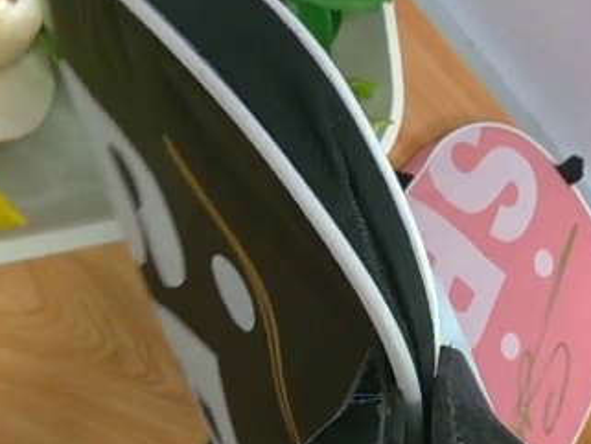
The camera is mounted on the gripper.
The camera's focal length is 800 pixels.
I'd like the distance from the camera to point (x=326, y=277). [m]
0.127 metres
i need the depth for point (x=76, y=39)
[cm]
16.4 centimetres
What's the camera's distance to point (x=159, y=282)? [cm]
20.1 centimetres
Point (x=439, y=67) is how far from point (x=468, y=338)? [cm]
20.3 centimetres
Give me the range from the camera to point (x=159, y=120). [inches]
6.0 inches
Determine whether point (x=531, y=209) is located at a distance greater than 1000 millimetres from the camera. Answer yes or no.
no
